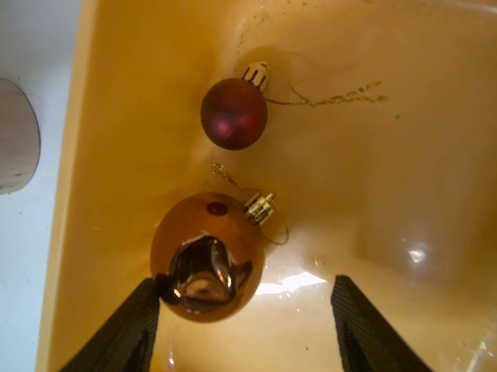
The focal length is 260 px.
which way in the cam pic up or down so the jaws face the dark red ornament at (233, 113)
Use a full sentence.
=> Pointing the TCP at the dark red ornament at (233, 113) means moving it in the image up.
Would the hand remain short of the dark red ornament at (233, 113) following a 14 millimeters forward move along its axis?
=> Yes.
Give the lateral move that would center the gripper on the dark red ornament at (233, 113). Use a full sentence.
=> Centering the tool tip on the dark red ornament at (233, 113) calls for a sideways translation of 4 millimeters left.
